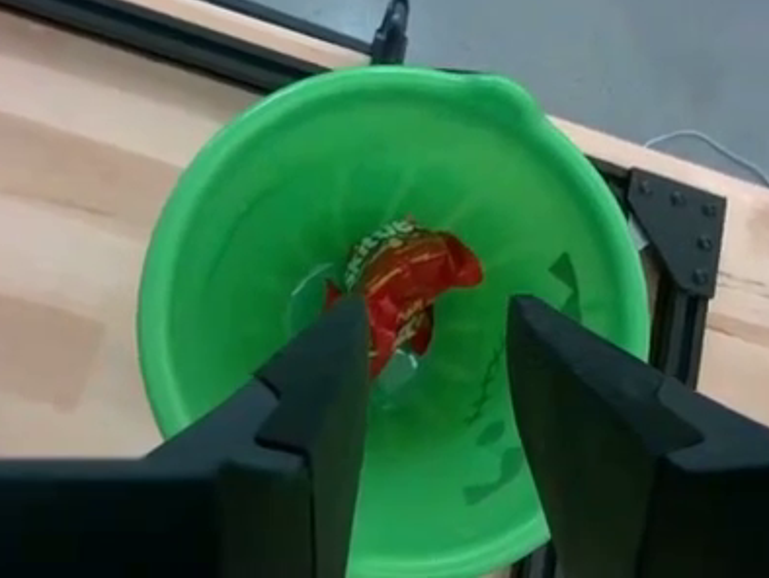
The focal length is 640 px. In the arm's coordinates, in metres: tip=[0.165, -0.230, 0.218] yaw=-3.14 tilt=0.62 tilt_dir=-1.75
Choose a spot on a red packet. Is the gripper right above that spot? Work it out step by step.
Red packet: at (406, 284)
Where the gripper would land: (358, 367)
Gap right in the picture ≈ 0.017 m
Gap up in the picture ≈ 0.035 m
Picture right, in the arm's axes = (cos(yaw), sin(yaw)) = (cos(-3.14), sin(-3.14)) = (-1.000, -0.002)
Picture up, in the arm's axes = (-sin(yaw), cos(yaw)) = (0.002, -1.000)
Move = gap right × picture right + gap up × picture up = 0.017 × (-1.000, -0.002) + 0.035 × (0.002, -1.000) = (-0.017, -0.035) m
Goal = tip + move = (0.165, -0.230) + (-0.017, -0.035) = (0.148, -0.265) m
Length of the move = √((-0.017)² + (-0.035)²) = 0.039 m
Lined up (within 0.02 m)? 0.039 ≥ 0.02, so no
